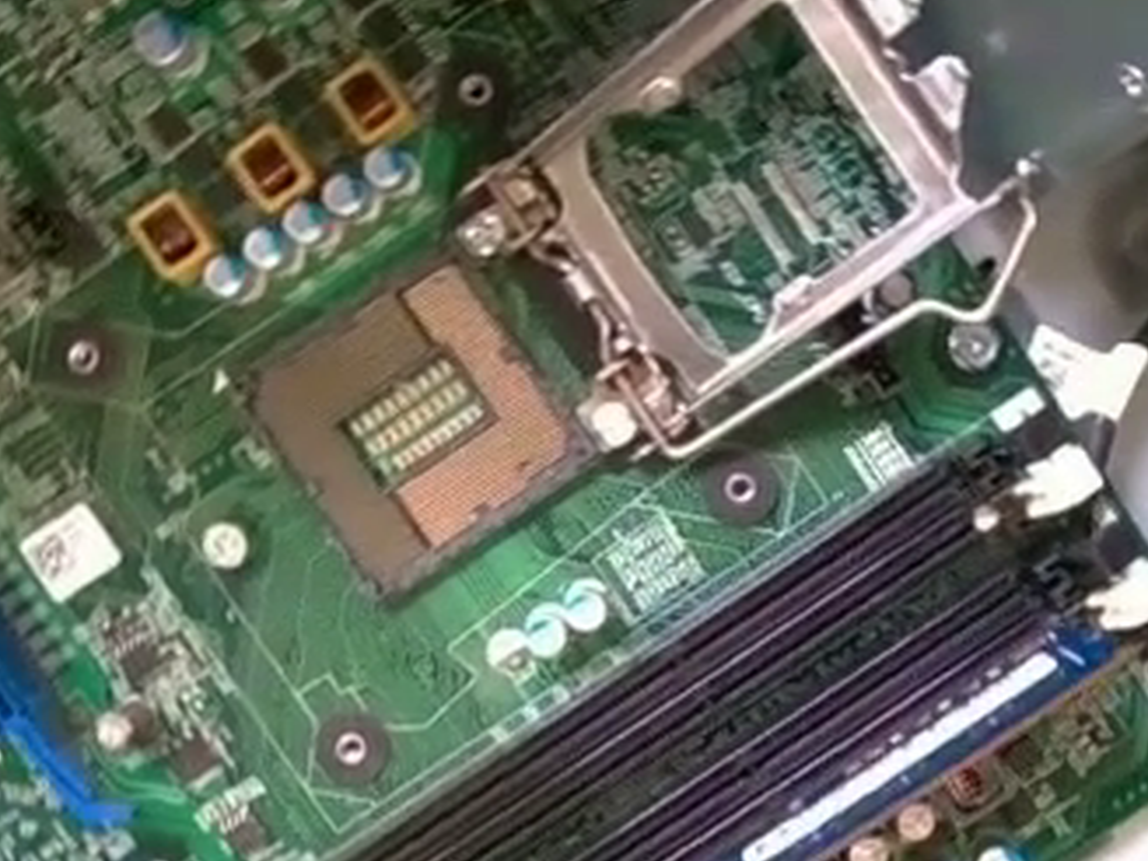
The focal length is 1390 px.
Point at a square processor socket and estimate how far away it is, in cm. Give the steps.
Location: (418, 425)
Edge pixels: (348, 324), (489, 532)
Apparent size = sqrt((489 - 348)**2 + (532 - 324)**2) = 251 px
Real size ~ 3.9 cm
Depth = focal length * real size / apparent size = 1390 * 3.9 / 251 = 21.6 cm
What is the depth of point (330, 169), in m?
0.216
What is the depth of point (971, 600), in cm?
21.8
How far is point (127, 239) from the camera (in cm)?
21.8
